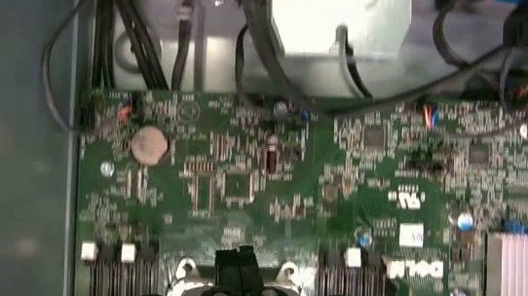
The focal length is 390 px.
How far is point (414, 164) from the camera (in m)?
0.211
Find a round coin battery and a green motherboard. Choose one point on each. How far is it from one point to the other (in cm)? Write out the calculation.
Round coin battery: at (149, 145), depth ≈ 20.8 cm
Green motherboard: at (226, 181), depth ≈ 21.3 cm
Difference across the image ≈ 4.6 cm
Depth difference = 21.3 - 20.8 = 0.5 cm
Total distance = √(difference across the image² + depth difference²) = √(4.6² + 0.5²) = 4.6 cm
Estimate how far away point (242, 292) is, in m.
0.117
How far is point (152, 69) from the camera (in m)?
0.225
